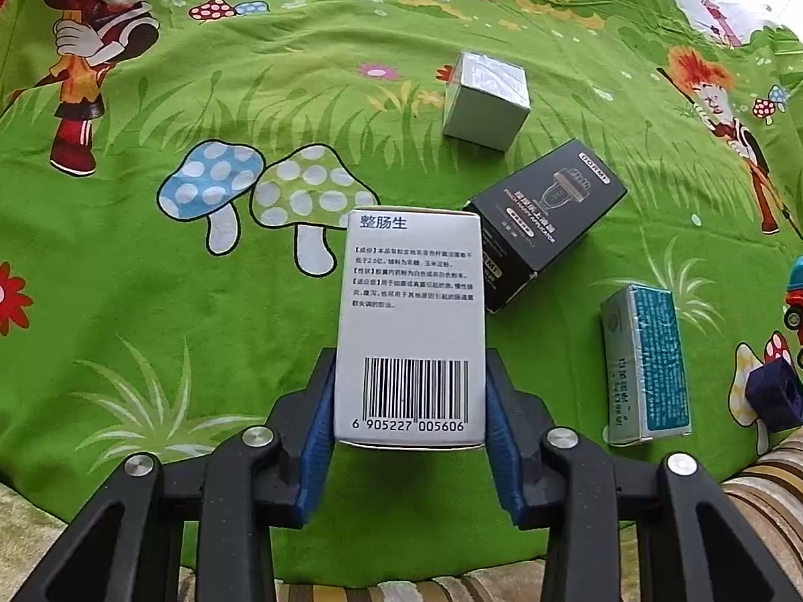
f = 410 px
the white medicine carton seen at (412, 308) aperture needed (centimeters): 4
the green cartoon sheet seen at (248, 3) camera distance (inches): 11
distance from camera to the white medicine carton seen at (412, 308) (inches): 4
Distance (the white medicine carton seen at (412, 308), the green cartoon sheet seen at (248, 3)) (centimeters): 29
